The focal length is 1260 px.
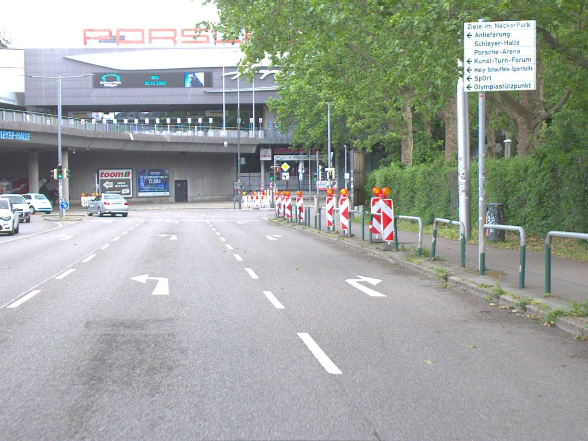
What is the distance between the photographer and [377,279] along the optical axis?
22.8 m

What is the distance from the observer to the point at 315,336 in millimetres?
13350

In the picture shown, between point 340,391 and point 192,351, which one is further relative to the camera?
point 192,351

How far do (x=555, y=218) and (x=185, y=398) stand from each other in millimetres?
23011

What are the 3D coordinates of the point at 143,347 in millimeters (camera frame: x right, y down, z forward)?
(-1465, 1233, 12300)

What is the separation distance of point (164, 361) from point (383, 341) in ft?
8.83

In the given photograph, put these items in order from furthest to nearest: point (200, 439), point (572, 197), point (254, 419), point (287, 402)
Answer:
1. point (572, 197)
2. point (287, 402)
3. point (254, 419)
4. point (200, 439)

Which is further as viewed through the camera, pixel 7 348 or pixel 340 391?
pixel 7 348

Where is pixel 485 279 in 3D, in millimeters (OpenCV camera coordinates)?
(3260, 996, 21454)

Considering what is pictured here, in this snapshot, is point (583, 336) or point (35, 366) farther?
point (583, 336)

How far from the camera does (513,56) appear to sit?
72.5 ft

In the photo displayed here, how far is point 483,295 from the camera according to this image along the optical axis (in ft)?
63.6

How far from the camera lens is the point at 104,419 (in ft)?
27.4

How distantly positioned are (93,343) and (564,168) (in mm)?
20092

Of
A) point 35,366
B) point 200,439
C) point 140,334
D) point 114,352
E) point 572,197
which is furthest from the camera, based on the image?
point 572,197

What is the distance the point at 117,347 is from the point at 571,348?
4530 mm

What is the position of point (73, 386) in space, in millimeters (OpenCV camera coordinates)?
(-1708, 1276, 9748)

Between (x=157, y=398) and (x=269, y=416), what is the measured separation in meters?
1.06

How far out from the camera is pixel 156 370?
34.8 feet

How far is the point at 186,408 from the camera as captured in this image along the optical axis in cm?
884

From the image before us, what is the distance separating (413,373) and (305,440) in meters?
3.10

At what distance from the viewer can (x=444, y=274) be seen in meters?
23.2

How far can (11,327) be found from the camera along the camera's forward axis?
13.8 meters
